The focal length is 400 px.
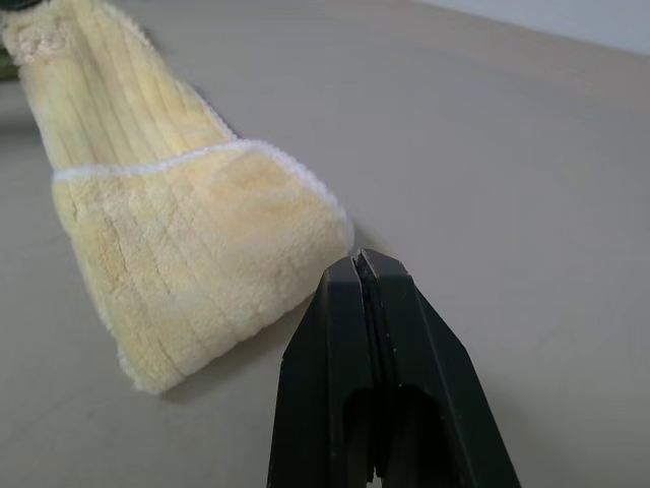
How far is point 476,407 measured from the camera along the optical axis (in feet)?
0.191

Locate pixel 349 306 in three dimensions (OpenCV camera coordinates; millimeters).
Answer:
(5, 11, 70)

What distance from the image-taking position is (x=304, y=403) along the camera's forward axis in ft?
0.191

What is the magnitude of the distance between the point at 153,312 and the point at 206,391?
0.036 meters

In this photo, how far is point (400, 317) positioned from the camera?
0.067 m

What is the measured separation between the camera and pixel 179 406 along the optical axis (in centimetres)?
14.7

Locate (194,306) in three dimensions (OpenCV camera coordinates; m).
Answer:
(-0.047, 0.024, 0.149)

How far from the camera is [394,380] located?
0.060 meters

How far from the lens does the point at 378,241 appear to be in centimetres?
20.0

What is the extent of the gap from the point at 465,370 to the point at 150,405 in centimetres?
12.8

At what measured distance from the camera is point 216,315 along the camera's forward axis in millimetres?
147

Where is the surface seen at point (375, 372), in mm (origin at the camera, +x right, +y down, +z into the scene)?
(8, 21, 62)

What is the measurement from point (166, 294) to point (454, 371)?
121 millimetres

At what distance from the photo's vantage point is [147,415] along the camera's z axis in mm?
146

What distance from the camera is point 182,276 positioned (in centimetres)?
15.5
